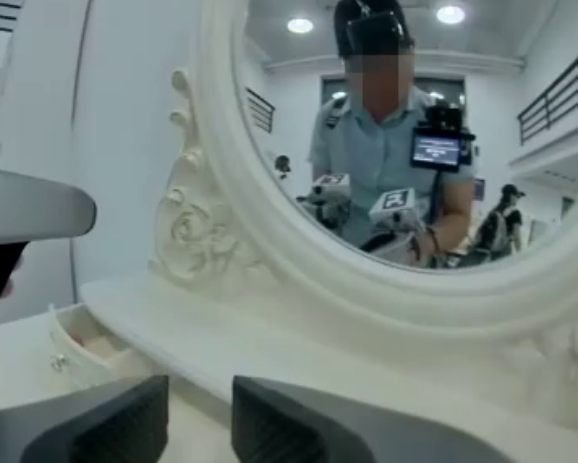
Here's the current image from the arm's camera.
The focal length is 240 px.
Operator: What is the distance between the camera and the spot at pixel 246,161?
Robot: The camera is 25.5 cm from the spot at pixel 246,161.
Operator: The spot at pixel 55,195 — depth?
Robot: That's 7.1 cm.
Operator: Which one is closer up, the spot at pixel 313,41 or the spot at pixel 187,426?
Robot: The spot at pixel 187,426 is in front.
